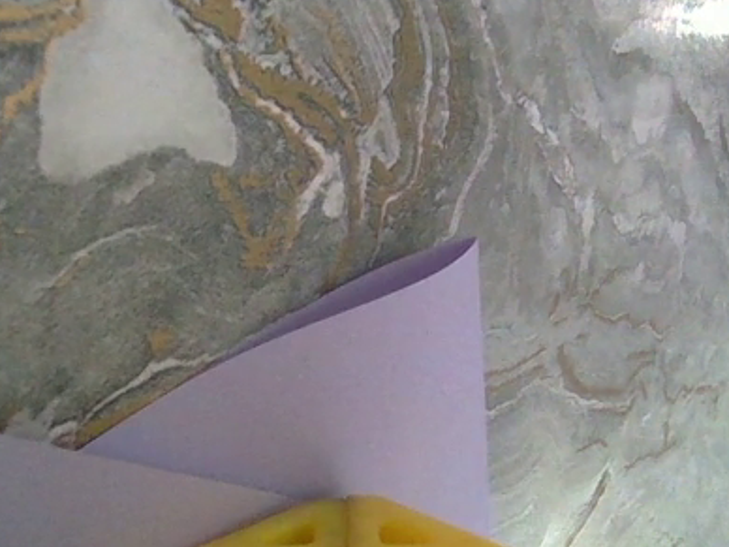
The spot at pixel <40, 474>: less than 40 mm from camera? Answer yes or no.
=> no
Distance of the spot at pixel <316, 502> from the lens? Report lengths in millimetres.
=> approx. 86 mm
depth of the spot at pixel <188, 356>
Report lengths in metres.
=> approx. 0.076 m
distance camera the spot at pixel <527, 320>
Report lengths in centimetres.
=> approx. 13.5 cm
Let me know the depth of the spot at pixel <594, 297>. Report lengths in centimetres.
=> approx. 15.9 cm
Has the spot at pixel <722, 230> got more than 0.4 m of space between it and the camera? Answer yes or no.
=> no
